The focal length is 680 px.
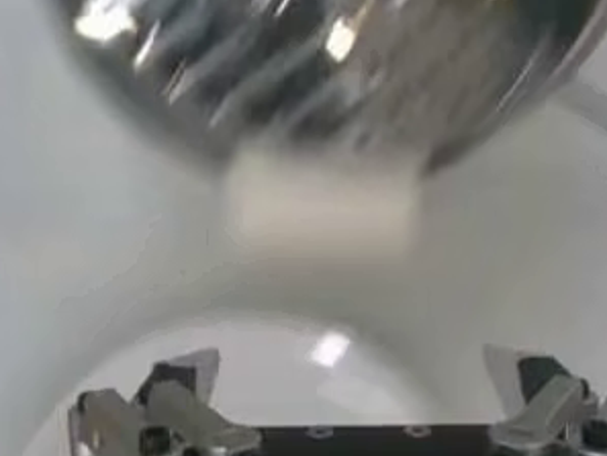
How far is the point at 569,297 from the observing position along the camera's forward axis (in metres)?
0.509

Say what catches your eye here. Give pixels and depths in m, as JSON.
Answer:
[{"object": "steamer", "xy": [276, 46], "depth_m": 0.353}, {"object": "plate", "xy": [276, 356], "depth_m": 0.463}]

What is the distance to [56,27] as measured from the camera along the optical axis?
491 mm

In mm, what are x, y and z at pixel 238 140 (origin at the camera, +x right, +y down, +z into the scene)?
(-33, -45, 343)

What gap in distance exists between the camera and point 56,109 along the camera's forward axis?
0.482m

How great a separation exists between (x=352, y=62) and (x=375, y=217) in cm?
10.2

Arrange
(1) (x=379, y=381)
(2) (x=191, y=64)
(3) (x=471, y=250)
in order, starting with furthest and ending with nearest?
(3) (x=471, y=250) > (1) (x=379, y=381) > (2) (x=191, y=64)

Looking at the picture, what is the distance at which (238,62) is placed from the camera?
0.350 m

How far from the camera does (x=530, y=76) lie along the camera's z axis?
1.096 feet

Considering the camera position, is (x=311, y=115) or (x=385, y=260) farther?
(x=385, y=260)

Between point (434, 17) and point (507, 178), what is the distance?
190 millimetres

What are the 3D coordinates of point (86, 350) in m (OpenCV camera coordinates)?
(-0.147, 0.083, 0.464)

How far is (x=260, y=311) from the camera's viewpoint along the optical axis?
0.480m

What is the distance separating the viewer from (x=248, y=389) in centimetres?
46.4

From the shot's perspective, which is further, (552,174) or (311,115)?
(552,174)

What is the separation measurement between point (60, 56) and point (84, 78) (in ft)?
0.081

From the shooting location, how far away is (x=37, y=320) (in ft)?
1.517

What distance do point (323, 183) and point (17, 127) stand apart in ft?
0.936
